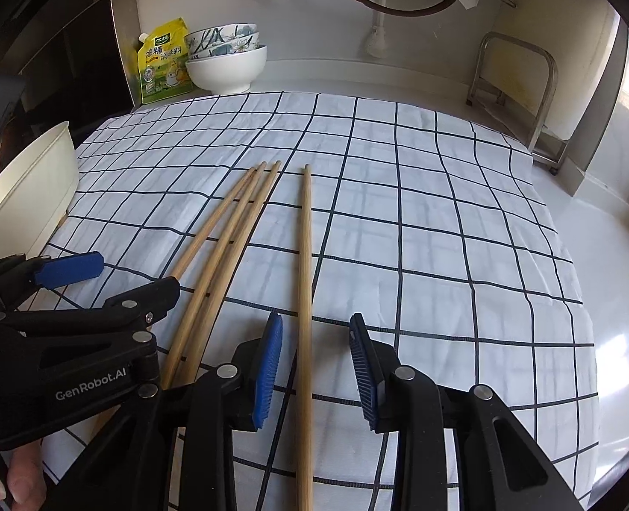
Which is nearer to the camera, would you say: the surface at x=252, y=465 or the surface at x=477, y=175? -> the surface at x=252, y=465
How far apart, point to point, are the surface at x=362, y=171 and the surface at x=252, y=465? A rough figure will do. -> 8 in
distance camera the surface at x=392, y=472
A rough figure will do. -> 3 in
